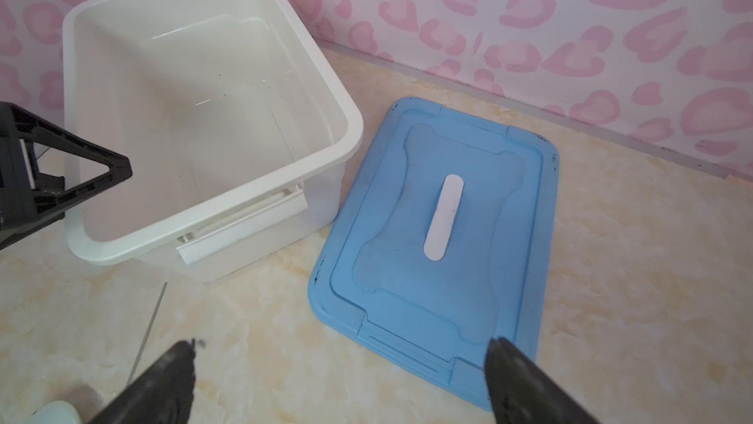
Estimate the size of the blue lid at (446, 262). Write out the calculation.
Real size ≈ 33.0 cm
Edges: (398, 365), (511, 126)
Size in pixels = √((511 - 398)² + (365 - 126)²) = 264 px
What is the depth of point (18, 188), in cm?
16.7
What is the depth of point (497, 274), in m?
0.354
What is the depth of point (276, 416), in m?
0.311
